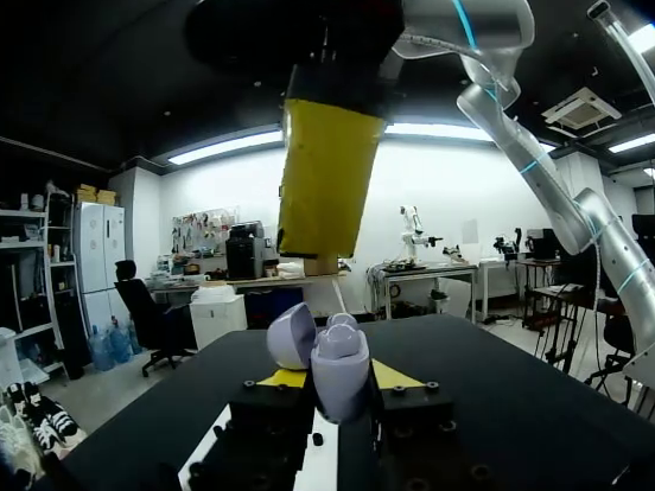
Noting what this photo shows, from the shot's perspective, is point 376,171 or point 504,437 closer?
point 504,437

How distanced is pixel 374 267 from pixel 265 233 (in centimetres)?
146.3

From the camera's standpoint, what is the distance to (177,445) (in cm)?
18.6

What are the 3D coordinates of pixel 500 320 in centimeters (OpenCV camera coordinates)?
(212.1, 89.1, 245.0)

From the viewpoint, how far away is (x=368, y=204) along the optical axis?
316.0 cm

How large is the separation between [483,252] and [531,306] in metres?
1.034

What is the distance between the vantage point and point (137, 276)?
2.719m

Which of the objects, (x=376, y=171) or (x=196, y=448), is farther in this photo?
(x=376, y=171)

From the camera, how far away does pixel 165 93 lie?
2.363 meters

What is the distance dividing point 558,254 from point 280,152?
382.7cm

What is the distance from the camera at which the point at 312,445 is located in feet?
0.667

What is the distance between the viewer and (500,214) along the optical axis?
3.003 metres

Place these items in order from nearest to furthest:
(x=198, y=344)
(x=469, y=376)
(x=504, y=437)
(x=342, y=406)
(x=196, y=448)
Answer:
(x=342, y=406) < (x=504, y=437) < (x=196, y=448) < (x=469, y=376) < (x=198, y=344)

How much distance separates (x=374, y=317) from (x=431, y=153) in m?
2.393

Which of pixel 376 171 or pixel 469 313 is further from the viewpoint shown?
pixel 376 171

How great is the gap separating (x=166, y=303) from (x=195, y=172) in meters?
2.022

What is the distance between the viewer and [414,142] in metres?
3.208

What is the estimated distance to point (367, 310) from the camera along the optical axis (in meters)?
3.090

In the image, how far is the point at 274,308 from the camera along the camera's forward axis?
108.31 inches

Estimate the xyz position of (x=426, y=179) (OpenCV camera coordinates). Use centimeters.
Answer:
(132.3, -91.7, 313.7)

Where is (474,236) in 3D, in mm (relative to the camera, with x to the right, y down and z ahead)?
(1675, -133, 2533)

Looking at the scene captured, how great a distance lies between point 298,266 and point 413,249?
128.8cm

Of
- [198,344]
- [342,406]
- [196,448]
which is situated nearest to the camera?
[342,406]
